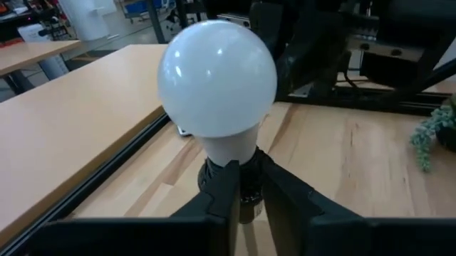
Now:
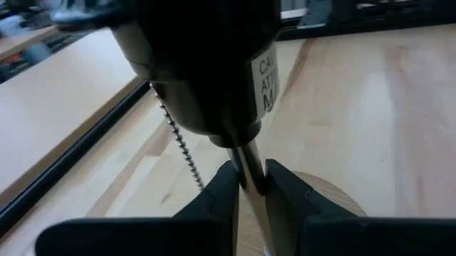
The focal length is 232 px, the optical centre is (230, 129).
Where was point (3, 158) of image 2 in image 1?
[38, 167]
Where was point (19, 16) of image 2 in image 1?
[40, 25]
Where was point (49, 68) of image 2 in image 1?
[70, 85]
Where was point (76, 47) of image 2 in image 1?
[95, 67]
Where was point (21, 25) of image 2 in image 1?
[40, 33]
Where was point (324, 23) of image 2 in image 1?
[306, 95]
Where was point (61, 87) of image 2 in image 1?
[84, 108]
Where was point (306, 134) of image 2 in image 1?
hidden
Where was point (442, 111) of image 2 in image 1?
[370, 179]
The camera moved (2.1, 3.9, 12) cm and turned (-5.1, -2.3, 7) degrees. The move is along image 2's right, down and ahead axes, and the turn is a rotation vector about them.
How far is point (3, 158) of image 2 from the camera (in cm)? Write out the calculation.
Match in image 1: (38, 167)
Lens distortion: small
With the camera's turn undone = (38, 167) rotated by (5.1, 2.3, -7) degrees = (60, 167)
Shift in x = 60 − 3 = 57 px
Pixels from centre = 60 − 230 = -170 px
Depth = (focal length × move right − pixels from centre × move ahead) ÷ shift = (232 × 2.1 − (-170) × 12) ÷ 57 = (487.2 − (-2040)) ÷ 57 = 2527.2 ÷ 57 = 44.3 cm
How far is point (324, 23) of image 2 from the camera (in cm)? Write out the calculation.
Match in image 1: (306, 95)
Lens distortion: small
With the camera's turn undone = (306, 95) rotated by (5.1, 2.3, -7) degrees = (312, 63)
Shift in y = 63 − 23 = 40 px
Pixels from centre = 63 − 129 = -66 px
Depth = (focal length × move down − pixels from centre × move ahead) ÷ shift = (232 × 3.9 − (-66) × 12) ÷ 40 = (904.8 − (-792)) ÷ 40 = 1696.8 ÷ 40 = 42.4 cm
